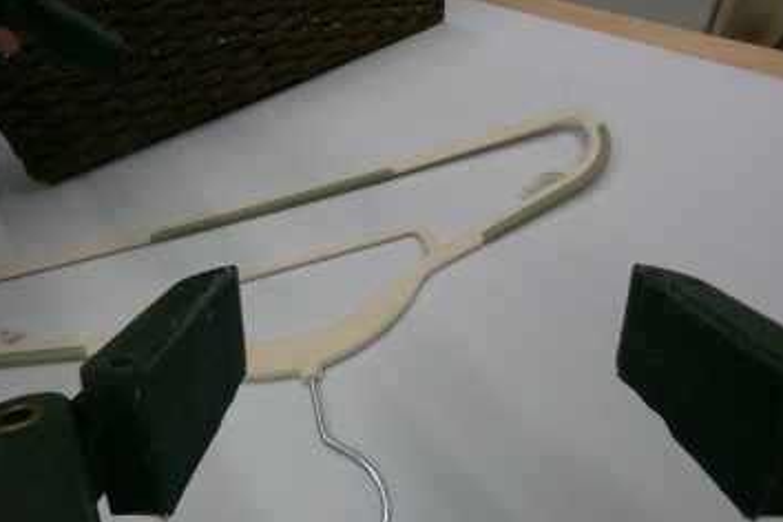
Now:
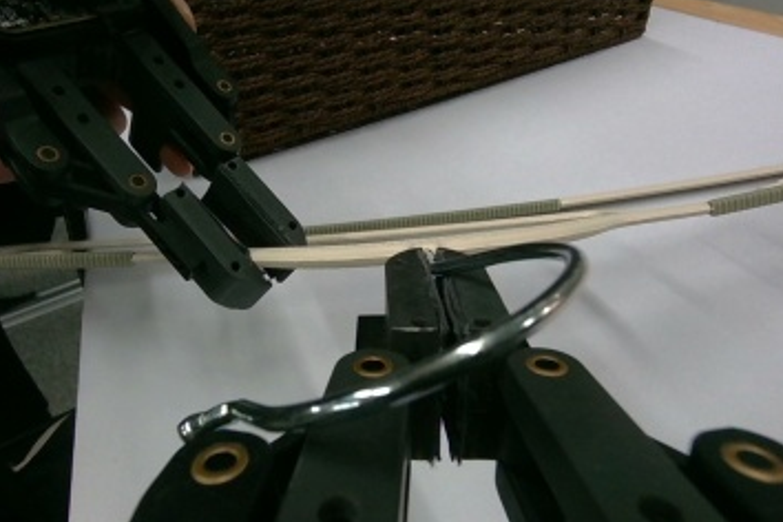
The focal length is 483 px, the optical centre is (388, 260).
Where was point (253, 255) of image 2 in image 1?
moved
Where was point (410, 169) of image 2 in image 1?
[254, 154]
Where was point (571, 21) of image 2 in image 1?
[379, 13]
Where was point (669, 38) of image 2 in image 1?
[463, 22]
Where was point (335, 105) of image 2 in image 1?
[178, 105]
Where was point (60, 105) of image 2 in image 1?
moved
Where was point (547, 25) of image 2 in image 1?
[358, 18]
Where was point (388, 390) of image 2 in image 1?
moved
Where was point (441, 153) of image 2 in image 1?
[279, 138]
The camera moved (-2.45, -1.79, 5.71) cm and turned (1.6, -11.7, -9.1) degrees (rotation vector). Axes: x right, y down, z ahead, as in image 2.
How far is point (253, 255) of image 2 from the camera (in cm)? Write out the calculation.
In image 1: it moved, so can't triangulate
Estimated depth ≈ 15.1 cm
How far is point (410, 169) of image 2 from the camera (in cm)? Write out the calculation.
In image 1: (254, 154)
Lens distortion: small
With the camera's turn undone = (254, 154) rotated by (-1.6, 11.7, 9.1) degrees = (372, 160)
Shift in x = 372 − 410 = -38 px
Pixels from centre = 372 − 388 = -16 px
Depth = (focal length × move right − pixels from centre × move ahead) / shift = (483 × (-2.45) − (-16) × 5.71) / (-38) = (-1183.35 − (-91.36)) / (-38) = -1091.99 / (-38) = 28.7 cm
